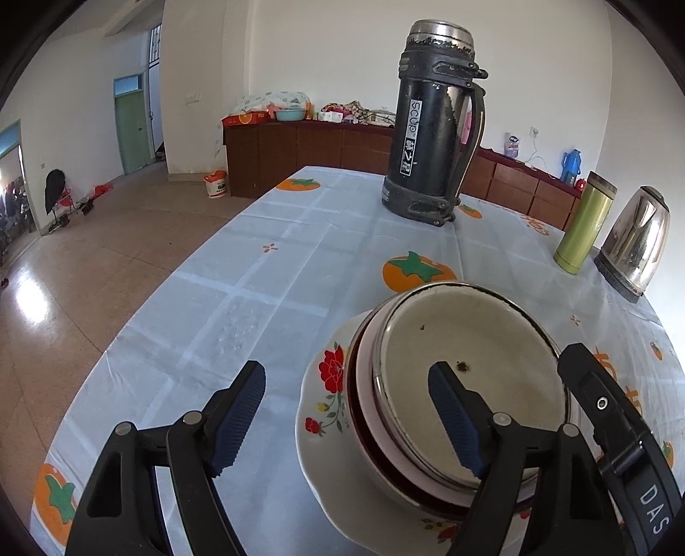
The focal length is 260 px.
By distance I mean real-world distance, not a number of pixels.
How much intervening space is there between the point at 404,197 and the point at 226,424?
0.388 meters

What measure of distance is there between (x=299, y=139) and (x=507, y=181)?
1.738 meters

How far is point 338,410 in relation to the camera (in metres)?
0.137

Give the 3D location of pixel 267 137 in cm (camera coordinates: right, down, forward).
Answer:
(-68.8, -139.5, 197.1)

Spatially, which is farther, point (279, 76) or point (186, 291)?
point (279, 76)

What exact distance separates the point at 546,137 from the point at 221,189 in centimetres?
330.0

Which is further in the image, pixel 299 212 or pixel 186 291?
pixel 299 212

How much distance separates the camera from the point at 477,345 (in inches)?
5.67

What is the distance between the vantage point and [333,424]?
0.423 feet

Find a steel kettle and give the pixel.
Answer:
[636, 242]

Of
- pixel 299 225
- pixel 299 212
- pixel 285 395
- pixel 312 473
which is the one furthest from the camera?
pixel 299 212

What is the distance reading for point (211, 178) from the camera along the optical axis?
2380mm

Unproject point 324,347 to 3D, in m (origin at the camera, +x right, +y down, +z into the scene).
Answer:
(-0.012, 0.032, 0.156)

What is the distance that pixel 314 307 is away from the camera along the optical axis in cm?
24.2

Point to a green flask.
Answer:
[585, 223]

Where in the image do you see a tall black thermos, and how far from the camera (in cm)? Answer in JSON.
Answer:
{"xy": [433, 124], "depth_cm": 29.7}

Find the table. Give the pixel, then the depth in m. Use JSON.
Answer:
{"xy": [266, 274], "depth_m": 0.273}

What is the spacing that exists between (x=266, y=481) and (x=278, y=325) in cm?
13.1

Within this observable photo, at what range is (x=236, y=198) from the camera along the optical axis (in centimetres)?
243.3

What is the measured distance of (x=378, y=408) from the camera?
0.282ft

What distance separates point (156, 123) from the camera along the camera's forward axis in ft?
11.463
